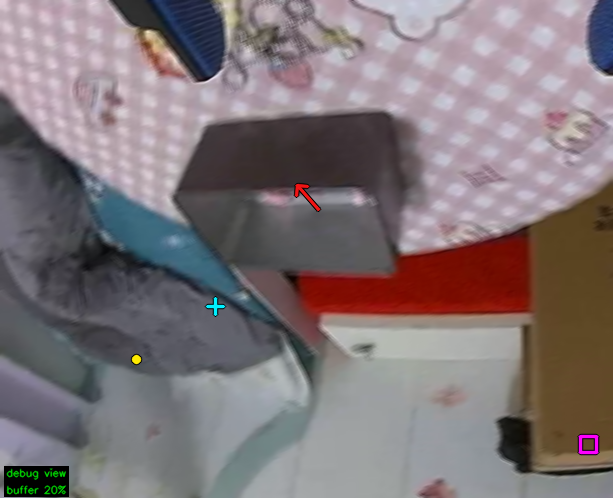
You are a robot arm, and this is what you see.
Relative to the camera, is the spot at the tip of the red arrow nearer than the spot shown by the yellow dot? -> Yes.
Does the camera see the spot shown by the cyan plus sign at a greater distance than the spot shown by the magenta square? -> Yes.
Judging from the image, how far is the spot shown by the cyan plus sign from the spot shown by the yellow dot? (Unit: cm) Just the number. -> 51.6
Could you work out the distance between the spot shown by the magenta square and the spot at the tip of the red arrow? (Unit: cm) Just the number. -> 75.0
